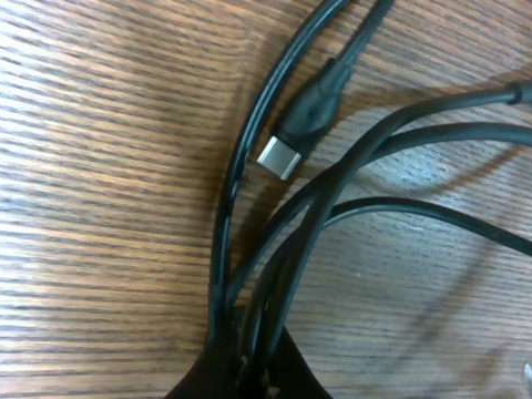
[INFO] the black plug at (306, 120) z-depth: 8 centimetres.
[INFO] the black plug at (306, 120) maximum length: 3 centimetres.
